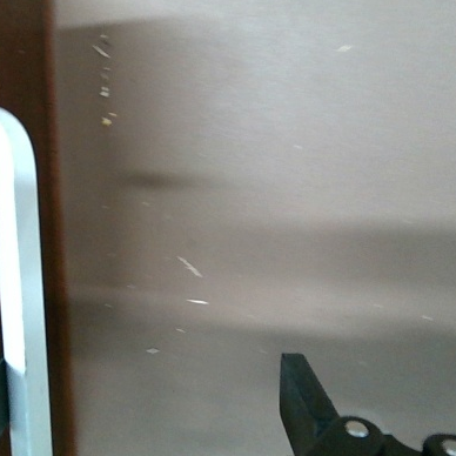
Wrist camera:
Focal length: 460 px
<question>sideways and vertical correction to aim the gripper at the white bar handle near <4, 139>?</question>
<answer>left by 1.5in and up by 3.2in</answer>
<question>Depth estimate for the white bar handle near <4, 139>, please.</question>
<answer>around 5.1in</answer>
